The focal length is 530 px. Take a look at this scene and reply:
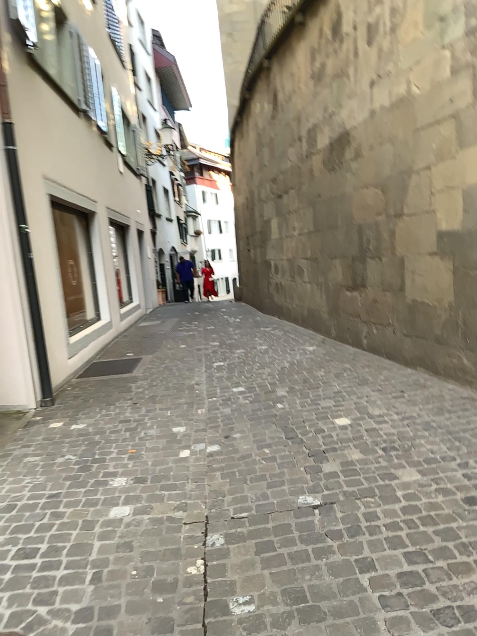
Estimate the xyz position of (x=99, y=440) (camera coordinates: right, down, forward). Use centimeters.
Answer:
(-95, 89, 365)

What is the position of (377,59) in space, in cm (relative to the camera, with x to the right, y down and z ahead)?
(125, -225, 474)

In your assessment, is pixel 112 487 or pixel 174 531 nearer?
pixel 174 531

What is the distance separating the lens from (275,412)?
3.82 meters

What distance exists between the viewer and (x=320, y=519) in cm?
234

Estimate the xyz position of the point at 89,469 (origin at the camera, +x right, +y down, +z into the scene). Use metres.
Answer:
(-0.88, 0.94, 3.15)

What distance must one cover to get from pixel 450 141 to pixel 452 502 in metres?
2.60

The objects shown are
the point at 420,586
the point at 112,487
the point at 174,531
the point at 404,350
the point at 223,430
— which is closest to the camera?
the point at 420,586

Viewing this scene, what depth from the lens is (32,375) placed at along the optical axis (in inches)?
182

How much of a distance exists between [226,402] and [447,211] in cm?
222

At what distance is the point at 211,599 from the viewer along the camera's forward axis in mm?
1938

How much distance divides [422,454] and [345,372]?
1716 mm

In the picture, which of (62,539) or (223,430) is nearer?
(62,539)

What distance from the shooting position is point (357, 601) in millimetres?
1826

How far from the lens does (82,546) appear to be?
2.34 metres

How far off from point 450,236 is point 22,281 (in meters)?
3.55

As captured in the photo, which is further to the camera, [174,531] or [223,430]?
[223,430]

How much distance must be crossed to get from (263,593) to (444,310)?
2786mm

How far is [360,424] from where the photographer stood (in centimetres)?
334

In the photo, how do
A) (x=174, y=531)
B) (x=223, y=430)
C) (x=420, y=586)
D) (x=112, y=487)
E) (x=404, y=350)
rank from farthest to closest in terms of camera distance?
(x=404, y=350) > (x=223, y=430) > (x=112, y=487) > (x=174, y=531) > (x=420, y=586)

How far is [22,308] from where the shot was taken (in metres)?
4.62

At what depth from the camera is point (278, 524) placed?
92.7 inches

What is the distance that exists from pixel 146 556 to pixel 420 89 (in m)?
3.78
